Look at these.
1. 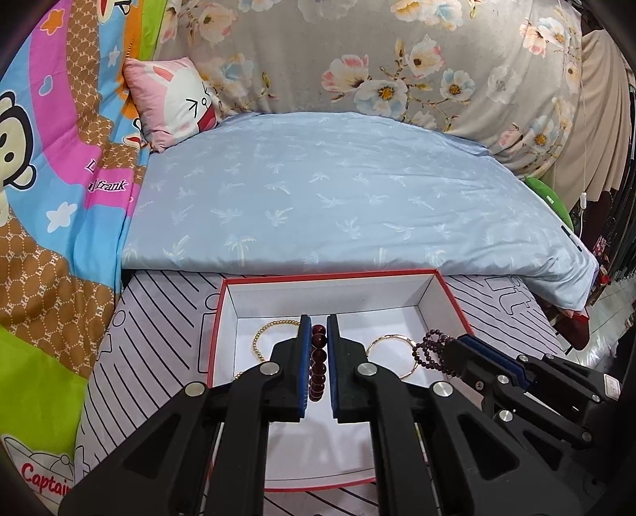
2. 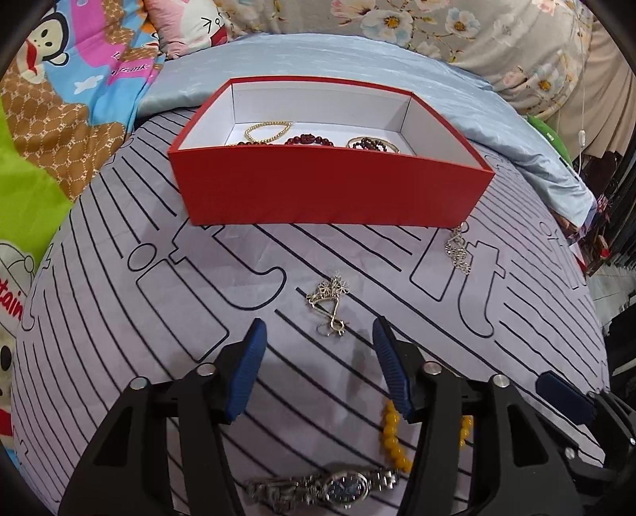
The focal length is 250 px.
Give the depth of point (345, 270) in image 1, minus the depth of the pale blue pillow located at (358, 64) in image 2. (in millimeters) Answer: -146 millimeters.
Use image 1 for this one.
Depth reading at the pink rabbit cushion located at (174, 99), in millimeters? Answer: ~535 millimeters.
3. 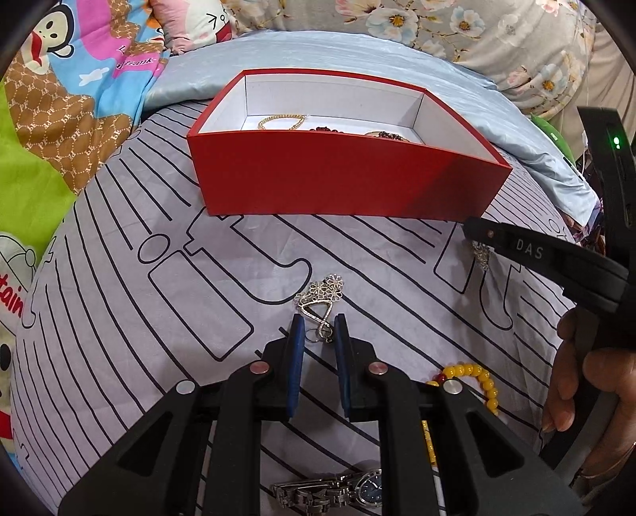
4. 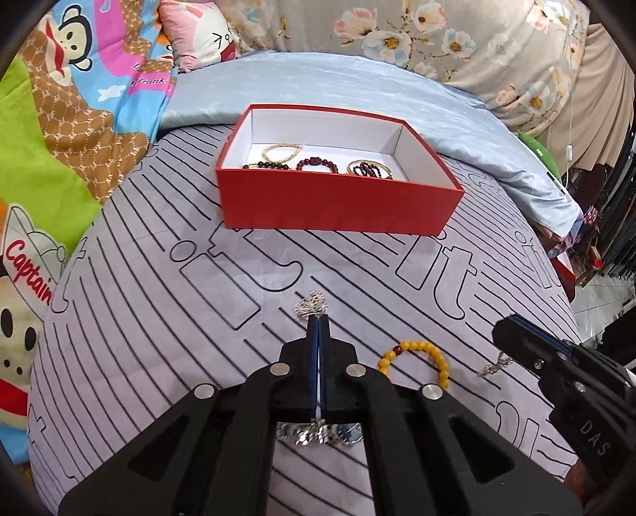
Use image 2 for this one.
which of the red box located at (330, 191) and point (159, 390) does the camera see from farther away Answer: The red box located at (330, 191).
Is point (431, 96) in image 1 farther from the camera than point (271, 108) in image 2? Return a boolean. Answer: True
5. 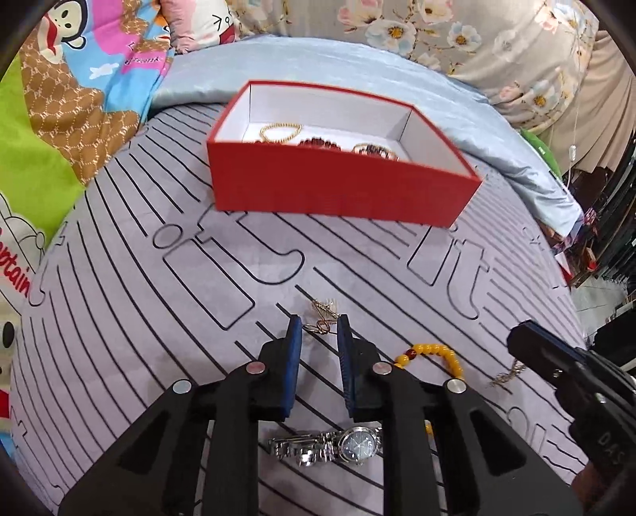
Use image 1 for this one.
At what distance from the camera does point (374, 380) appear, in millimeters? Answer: ~71 millimeters.
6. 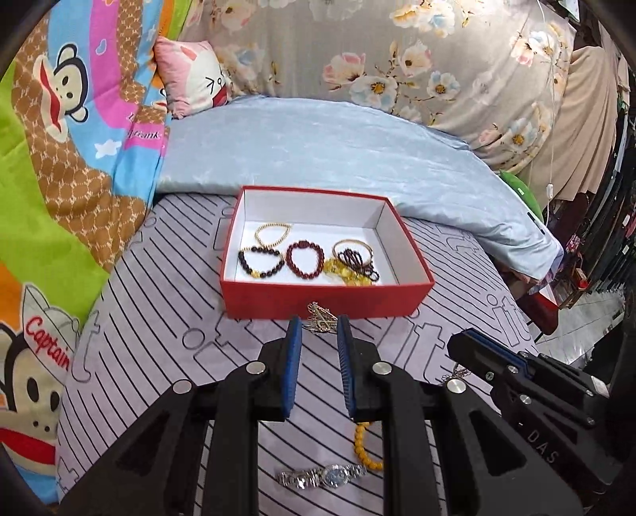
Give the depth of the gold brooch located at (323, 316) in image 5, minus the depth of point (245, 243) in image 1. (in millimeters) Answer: -148 millimeters.
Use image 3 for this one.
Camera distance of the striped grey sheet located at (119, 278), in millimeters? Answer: ~124 millimeters.
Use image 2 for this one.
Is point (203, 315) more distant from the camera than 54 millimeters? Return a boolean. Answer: True
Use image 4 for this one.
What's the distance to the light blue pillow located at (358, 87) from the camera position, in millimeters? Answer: ~519 millimeters.
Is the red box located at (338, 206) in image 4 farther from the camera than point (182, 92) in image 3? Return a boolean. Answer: False
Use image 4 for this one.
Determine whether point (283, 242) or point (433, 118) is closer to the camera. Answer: Point (283, 242).
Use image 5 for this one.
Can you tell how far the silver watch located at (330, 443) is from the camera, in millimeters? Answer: ~104 millimeters.
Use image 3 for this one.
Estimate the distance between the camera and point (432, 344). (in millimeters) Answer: ~126 millimeters.
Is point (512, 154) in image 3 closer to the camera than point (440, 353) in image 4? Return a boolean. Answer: False
